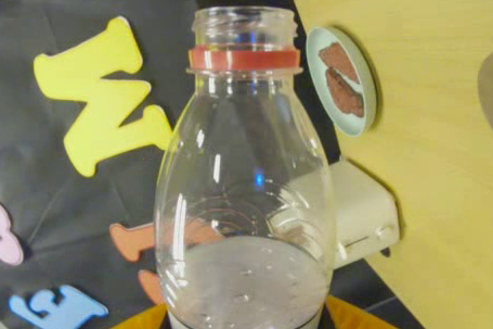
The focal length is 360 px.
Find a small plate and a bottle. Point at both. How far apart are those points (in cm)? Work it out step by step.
Small plate: at (352, 123), depth ≈ 59.7 cm
Bottle: at (242, 210), depth ≈ 9.1 cm
Difference in the image plane ≈ 21.9 cm
Depth difference = 59.7 − 9.1 = 50.6 cm
Distance = √(difference in the image plane² + depth difference²) = √(21.9² + 50.6²) = 55.1 cm
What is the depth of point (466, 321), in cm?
47.4
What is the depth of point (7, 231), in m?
0.878
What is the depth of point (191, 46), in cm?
71.8
